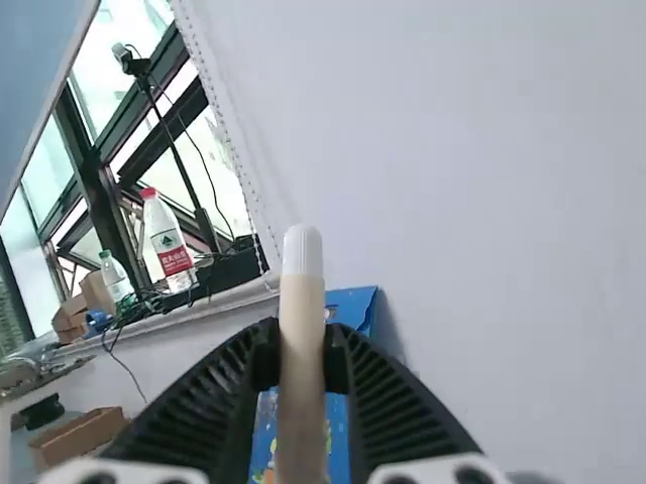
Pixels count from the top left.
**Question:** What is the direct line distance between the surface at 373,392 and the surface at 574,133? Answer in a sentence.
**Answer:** That's roughly 34.0 cm.

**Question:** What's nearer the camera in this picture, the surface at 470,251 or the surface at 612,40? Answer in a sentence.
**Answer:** It looks like the surface at 612,40 is nearer.

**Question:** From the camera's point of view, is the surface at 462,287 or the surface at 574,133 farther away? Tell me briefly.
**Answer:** Probably the surface at 462,287.

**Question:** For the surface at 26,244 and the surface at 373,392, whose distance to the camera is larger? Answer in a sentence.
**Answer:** The farther one is the surface at 26,244.

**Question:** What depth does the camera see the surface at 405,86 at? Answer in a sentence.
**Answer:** The camera is 45.7 cm from the surface at 405,86.

